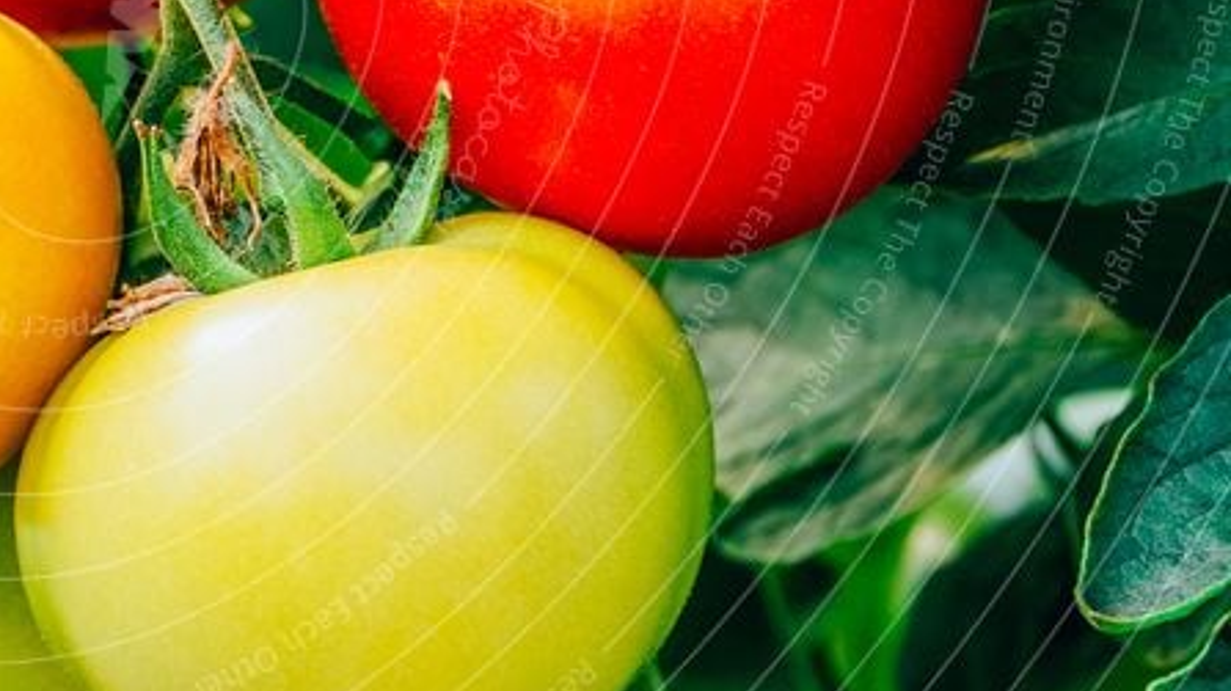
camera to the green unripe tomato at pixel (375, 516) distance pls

387 mm

